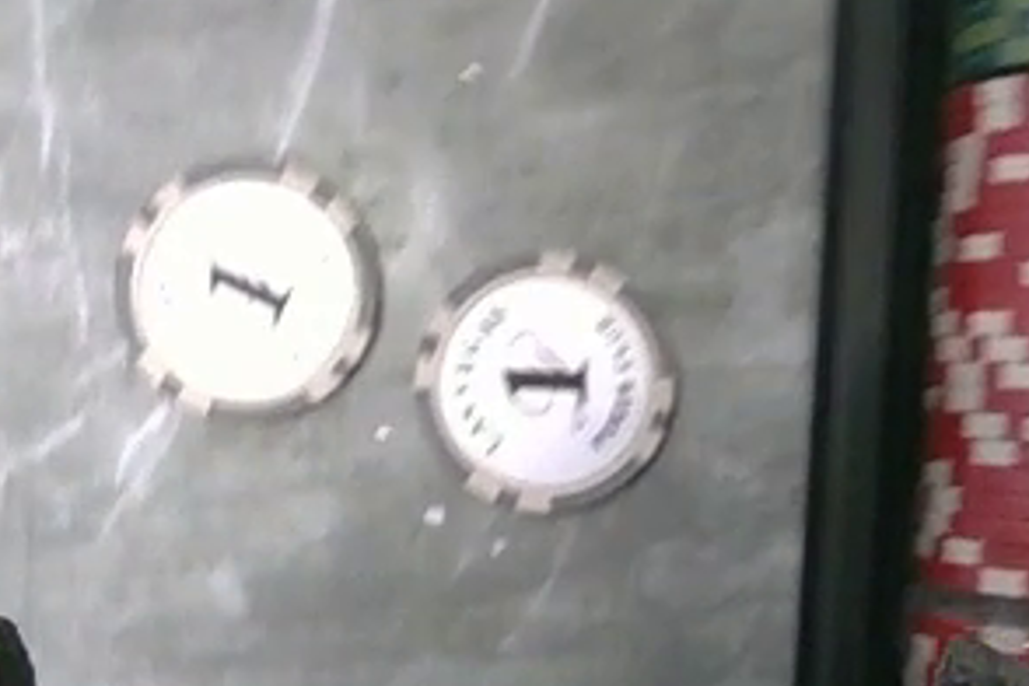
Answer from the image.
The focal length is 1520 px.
(1) Determine whether the round white poker chip at (x=547, y=376) is wider than 1.9 cm. Return a boolean.
Solution: true
(2) Estimate the camera's range to the round white poker chip at (x=547, y=376).
Solution: Approximately 23.3 cm.
